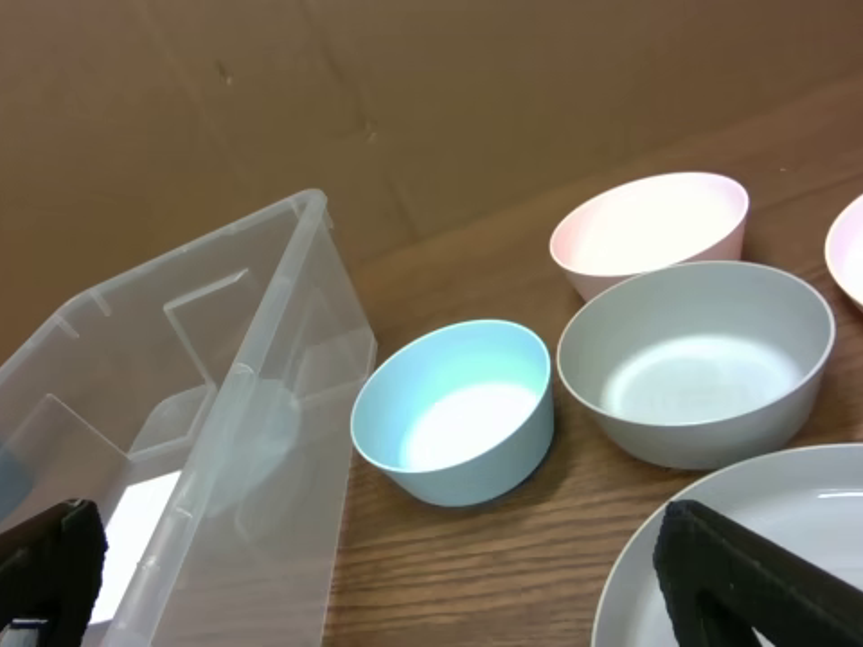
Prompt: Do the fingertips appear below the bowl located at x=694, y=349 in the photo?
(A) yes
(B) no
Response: (A) yes

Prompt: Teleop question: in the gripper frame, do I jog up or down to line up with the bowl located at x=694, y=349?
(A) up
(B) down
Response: (B) down

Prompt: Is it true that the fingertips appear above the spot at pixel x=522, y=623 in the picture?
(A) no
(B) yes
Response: (B) yes

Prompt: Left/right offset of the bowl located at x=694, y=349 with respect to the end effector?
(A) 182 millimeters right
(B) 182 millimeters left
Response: (A) 182 millimeters right

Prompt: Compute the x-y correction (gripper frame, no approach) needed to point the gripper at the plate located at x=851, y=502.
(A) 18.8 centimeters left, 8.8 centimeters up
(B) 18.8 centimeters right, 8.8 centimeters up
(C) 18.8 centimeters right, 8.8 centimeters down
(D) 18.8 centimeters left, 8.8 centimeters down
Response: (C) 18.8 centimeters right, 8.8 centimeters down

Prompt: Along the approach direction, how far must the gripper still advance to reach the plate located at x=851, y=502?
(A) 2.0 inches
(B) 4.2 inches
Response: (B) 4.2 inches

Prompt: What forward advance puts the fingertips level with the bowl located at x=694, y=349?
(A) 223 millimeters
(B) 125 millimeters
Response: (A) 223 millimeters

